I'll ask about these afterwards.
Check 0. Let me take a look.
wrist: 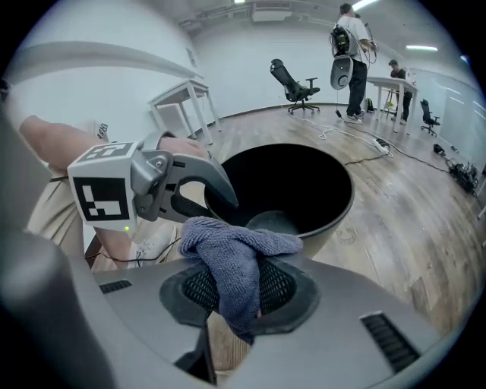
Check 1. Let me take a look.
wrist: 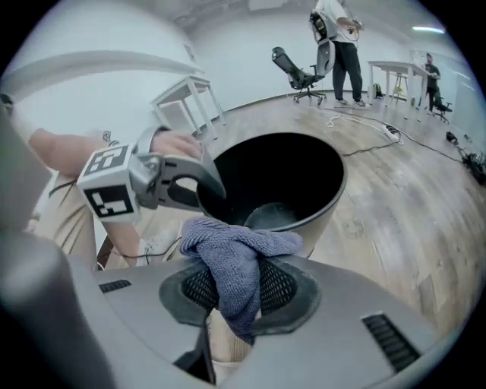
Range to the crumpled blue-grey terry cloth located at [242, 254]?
72mm.
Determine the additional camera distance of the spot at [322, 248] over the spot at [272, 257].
176mm.
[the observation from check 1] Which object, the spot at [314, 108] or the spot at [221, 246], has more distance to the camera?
The spot at [314, 108].
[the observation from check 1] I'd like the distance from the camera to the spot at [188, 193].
197mm.
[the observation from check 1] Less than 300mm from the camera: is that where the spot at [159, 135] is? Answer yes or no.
Yes.
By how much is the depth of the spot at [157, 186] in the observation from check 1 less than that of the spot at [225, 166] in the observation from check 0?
73mm.
